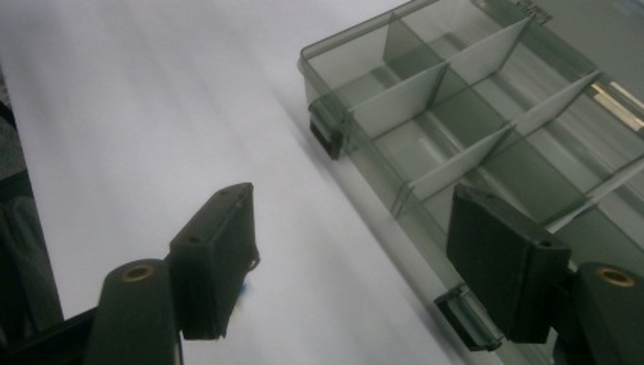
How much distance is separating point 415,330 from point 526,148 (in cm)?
10.2

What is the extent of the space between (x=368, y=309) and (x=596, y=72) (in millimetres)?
169

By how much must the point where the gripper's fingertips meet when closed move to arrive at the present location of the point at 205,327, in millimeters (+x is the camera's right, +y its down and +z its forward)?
(-32, 23, -45)

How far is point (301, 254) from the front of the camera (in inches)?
6.90

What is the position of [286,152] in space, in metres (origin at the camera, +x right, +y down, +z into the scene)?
(-0.021, -0.018, 0.202)

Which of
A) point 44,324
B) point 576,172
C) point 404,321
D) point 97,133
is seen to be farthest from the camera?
point 44,324

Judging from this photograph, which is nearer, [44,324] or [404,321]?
[404,321]

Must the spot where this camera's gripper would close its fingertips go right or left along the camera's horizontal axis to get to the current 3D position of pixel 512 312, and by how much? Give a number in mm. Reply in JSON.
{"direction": "right", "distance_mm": 30}

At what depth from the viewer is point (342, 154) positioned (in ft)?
0.654

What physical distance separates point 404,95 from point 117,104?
7.37 inches

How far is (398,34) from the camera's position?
0.198 metres

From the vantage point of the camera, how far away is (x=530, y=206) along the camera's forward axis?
0.567 ft

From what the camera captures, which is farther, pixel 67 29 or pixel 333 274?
pixel 67 29

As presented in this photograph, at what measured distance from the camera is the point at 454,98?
0.602ft

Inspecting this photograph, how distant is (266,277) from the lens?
0.171m

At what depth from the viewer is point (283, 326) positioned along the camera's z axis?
16.1 cm

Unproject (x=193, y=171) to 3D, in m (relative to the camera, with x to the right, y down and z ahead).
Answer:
(-0.077, -0.007, 0.198)

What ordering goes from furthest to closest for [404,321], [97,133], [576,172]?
1. [97,133]
2. [576,172]
3. [404,321]

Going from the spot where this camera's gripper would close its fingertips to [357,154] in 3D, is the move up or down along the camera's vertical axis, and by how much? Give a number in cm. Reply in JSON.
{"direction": "up", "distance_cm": 2.1}

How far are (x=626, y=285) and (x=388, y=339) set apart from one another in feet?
0.385

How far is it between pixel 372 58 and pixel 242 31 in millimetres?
103

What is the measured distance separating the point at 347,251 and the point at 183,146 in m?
0.120

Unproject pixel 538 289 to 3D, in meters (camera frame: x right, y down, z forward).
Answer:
(0.043, 0.021, 0.064)

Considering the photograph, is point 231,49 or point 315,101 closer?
point 315,101

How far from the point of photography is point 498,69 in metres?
0.221

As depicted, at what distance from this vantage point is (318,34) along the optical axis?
24.5 centimetres

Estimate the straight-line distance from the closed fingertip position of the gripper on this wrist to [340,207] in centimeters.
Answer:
7.4
